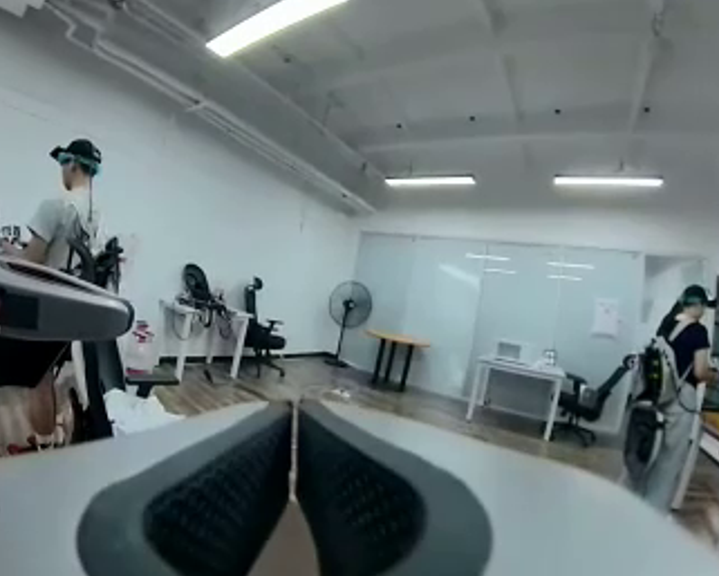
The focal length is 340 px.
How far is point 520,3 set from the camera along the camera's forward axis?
87.85 inches

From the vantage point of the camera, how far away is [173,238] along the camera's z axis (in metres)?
3.276

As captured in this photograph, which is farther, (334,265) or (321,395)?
(334,265)

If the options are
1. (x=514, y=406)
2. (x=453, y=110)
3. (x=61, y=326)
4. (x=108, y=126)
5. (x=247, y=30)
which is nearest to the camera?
(x=61, y=326)

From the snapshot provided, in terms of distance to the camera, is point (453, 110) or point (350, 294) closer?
point (453, 110)

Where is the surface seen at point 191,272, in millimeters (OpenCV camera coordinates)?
(-1877, -141, 3479)

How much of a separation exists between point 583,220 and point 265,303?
4660 millimetres

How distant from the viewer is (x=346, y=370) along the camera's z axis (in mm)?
5364

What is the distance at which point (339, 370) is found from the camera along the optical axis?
528.0cm

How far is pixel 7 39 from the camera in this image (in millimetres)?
1395

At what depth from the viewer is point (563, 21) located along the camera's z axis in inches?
90.62

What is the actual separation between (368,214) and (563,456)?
186.44 inches

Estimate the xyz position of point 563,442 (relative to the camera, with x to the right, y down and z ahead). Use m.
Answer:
(2.345, 1.786, 3.592)

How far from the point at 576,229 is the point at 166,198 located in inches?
210.54

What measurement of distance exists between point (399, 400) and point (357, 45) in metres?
4.298

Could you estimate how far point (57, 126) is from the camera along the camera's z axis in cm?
202.2

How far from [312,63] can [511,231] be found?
12.087 feet

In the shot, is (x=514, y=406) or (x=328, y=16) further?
(x=514, y=406)

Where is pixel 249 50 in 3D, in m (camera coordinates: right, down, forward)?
(-1.188, -2.728, 3.134)

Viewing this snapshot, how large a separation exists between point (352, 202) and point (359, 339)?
2.341 m

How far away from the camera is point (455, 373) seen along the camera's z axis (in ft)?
16.741

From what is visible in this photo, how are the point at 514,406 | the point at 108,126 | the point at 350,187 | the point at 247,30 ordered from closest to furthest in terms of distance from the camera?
the point at 247,30
the point at 108,126
the point at 514,406
the point at 350,187

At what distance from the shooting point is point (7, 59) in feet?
4.798
